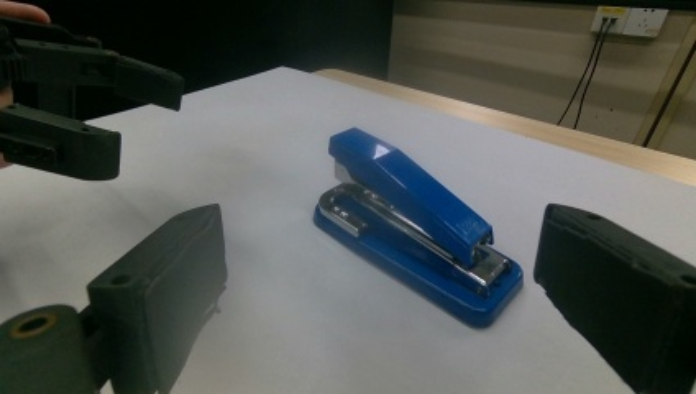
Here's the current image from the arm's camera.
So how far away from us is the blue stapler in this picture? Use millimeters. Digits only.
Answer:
215
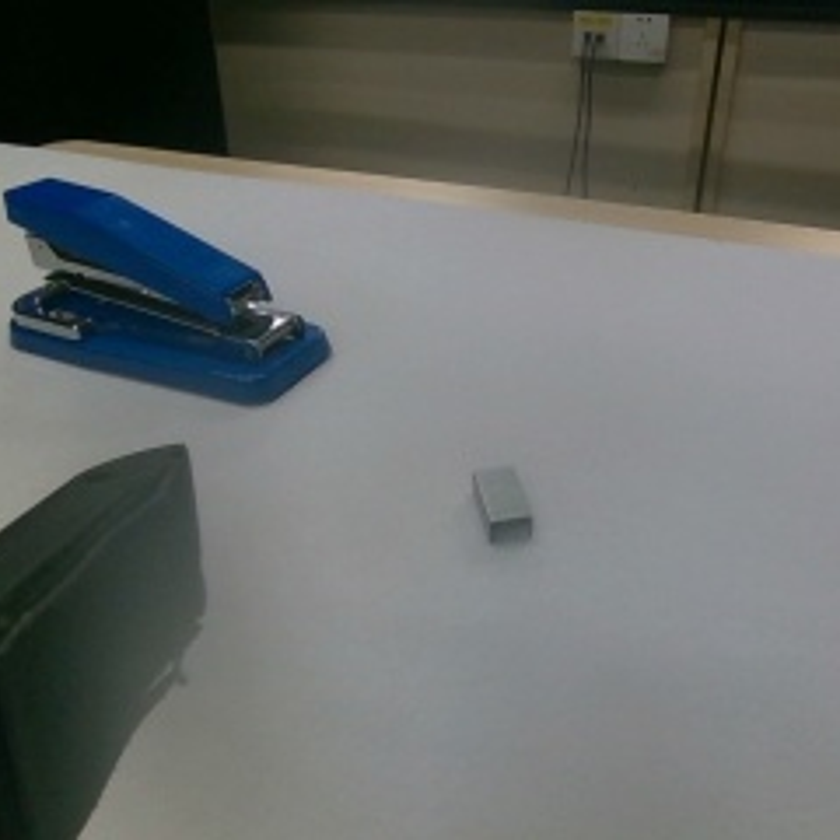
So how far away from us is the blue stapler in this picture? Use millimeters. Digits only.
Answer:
291
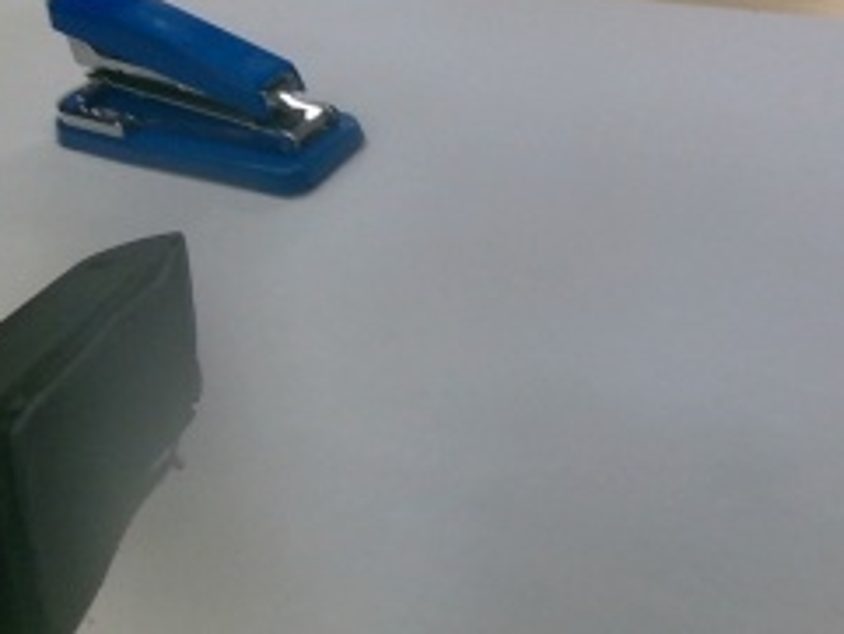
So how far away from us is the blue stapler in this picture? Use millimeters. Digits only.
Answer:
296
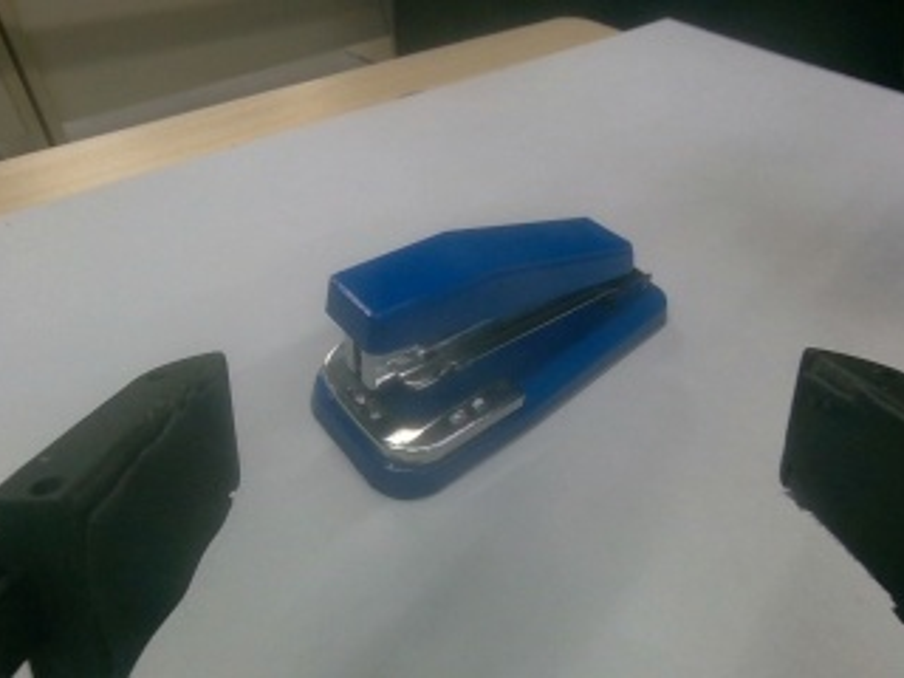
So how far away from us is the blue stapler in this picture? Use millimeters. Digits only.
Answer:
178
